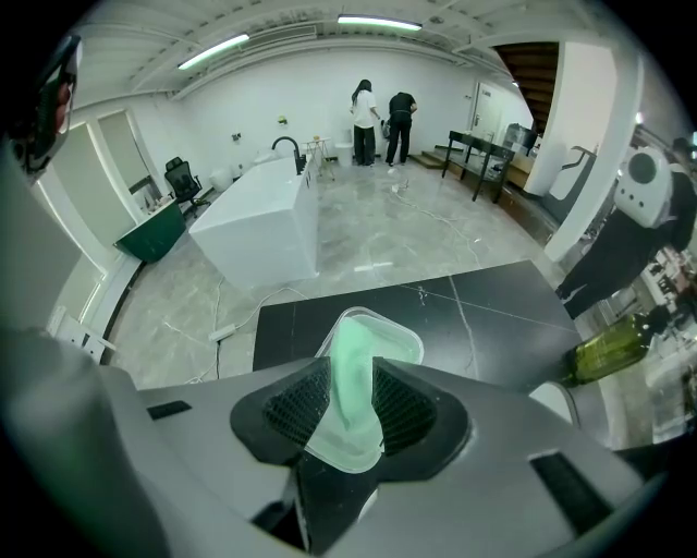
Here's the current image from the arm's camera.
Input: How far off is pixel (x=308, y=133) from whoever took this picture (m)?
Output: I'd say 2.84m.
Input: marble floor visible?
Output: yes
